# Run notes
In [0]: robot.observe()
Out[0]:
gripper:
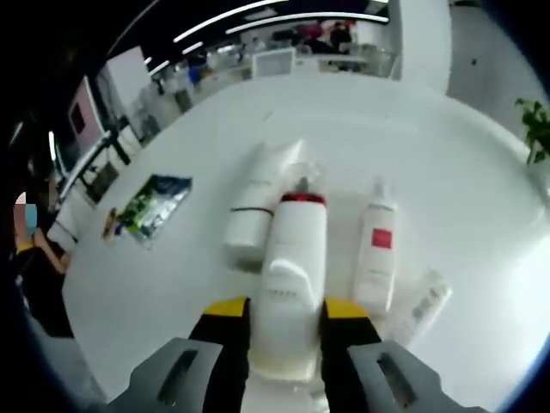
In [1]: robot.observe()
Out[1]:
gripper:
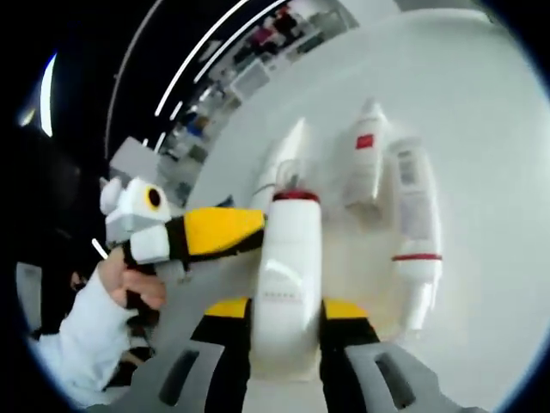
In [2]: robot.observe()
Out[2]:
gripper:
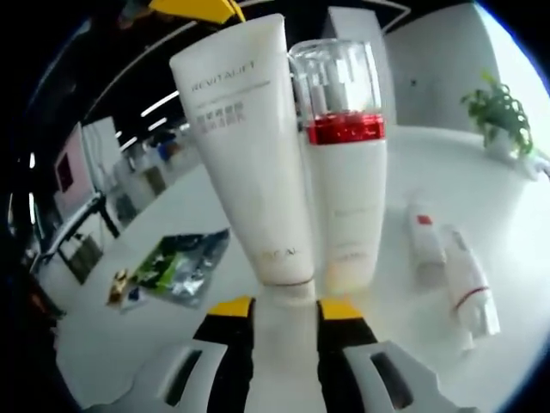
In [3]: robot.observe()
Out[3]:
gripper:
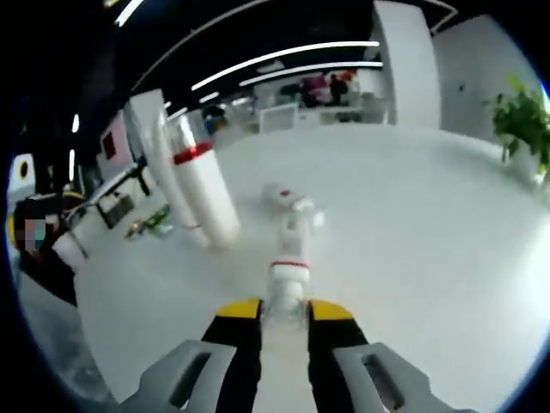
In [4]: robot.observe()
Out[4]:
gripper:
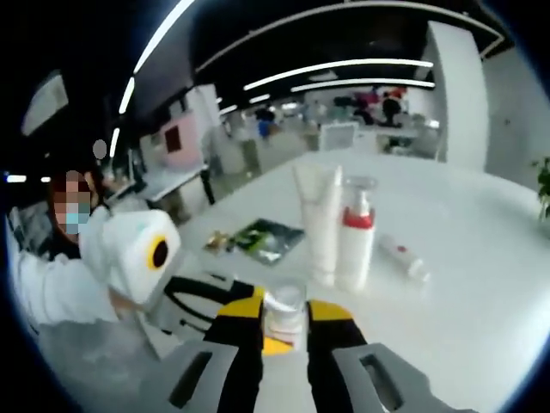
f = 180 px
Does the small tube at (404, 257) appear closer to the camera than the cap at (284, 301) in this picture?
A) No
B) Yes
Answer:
A
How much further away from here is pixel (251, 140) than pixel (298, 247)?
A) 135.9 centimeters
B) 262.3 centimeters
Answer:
B
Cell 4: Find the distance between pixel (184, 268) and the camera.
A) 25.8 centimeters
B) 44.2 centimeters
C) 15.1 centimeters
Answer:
C
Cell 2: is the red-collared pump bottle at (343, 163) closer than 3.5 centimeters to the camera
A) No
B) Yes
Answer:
A
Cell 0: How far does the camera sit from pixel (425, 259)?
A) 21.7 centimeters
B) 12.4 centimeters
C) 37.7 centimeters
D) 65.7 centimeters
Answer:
B
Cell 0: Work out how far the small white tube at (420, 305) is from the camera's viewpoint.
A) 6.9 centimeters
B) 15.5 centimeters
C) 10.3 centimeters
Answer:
C
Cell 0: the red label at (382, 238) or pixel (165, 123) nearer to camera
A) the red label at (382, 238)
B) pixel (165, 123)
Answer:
A
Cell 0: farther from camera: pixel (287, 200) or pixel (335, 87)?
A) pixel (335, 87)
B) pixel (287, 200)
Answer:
A
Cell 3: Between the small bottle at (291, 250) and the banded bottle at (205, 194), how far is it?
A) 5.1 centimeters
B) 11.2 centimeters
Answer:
B
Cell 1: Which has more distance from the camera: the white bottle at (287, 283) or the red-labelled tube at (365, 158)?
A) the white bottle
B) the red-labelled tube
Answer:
B
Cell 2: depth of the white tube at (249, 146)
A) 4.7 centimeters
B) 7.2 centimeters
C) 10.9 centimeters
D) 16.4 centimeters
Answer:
B
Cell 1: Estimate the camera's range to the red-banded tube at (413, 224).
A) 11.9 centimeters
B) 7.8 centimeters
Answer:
B
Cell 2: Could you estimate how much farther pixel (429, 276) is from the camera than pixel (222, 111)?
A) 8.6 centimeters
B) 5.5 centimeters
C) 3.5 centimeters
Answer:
B
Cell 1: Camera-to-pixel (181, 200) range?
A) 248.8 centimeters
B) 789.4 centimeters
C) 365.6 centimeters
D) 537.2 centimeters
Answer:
C
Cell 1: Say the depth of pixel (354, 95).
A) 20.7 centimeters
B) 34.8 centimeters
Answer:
A
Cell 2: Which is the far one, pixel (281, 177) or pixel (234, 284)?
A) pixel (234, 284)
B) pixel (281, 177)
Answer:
A
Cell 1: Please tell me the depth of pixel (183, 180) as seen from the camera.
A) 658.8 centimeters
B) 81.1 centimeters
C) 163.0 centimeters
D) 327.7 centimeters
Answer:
D
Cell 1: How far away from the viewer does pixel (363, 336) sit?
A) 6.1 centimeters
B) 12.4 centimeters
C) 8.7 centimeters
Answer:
A
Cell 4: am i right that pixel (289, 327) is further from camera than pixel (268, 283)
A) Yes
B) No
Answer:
B
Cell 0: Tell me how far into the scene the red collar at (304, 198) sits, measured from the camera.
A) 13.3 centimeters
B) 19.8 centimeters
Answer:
A
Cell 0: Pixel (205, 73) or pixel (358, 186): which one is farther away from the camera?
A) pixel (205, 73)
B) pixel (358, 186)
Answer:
A
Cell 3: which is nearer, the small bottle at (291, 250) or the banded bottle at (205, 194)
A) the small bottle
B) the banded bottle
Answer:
A
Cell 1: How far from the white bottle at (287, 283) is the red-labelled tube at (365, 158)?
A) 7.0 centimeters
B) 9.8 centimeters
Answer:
B
